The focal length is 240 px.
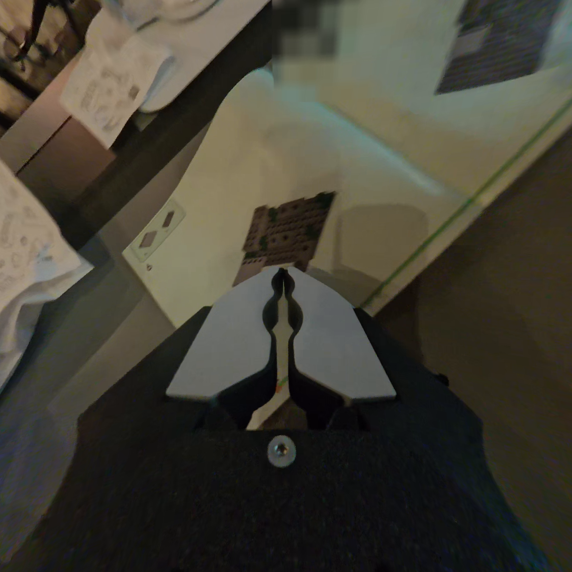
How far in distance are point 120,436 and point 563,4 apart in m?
0.297

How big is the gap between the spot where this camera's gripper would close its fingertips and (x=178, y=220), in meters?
0.109

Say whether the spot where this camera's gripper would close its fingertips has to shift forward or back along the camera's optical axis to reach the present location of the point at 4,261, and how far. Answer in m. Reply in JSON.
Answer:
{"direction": "forward", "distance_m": 0.061}

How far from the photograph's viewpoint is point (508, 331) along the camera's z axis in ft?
0.422

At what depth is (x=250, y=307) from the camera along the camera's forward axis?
0.095m

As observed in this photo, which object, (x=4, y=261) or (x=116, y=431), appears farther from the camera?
(x=4, y=261)

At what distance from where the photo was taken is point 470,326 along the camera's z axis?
133mm

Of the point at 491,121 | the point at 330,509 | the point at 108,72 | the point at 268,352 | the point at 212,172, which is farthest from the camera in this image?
the point at 108,72

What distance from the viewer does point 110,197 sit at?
21.8cm

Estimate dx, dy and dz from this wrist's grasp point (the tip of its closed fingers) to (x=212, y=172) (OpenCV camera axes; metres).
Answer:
(-0.057, -0.080, 0.044)

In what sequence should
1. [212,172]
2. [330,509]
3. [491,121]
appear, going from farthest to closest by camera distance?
[212,172], [491,121], [330,509]

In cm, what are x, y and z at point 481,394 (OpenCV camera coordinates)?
(10.4, 5.8, 12.7)

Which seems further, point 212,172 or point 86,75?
point 86,75

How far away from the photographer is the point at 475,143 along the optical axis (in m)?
0.142

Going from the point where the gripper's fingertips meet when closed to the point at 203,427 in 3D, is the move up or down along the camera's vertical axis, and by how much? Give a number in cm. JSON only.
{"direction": "down", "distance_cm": 4.3}

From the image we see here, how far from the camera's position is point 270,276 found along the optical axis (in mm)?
113

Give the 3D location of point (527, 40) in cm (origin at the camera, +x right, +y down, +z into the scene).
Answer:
(14.4, -14.6, 14.3)

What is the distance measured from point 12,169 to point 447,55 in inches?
16.31

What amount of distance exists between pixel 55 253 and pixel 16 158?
178mm

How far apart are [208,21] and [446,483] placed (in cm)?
33.4

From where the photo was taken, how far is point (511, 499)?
0.387 feet

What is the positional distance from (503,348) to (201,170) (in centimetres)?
23.0

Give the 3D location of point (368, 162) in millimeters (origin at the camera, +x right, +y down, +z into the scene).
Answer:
(50, -75, 146)

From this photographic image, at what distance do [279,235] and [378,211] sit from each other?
0.211 feet

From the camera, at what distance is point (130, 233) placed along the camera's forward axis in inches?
8.09

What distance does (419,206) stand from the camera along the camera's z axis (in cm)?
13.5

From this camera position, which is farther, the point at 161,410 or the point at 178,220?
the point at 178,220
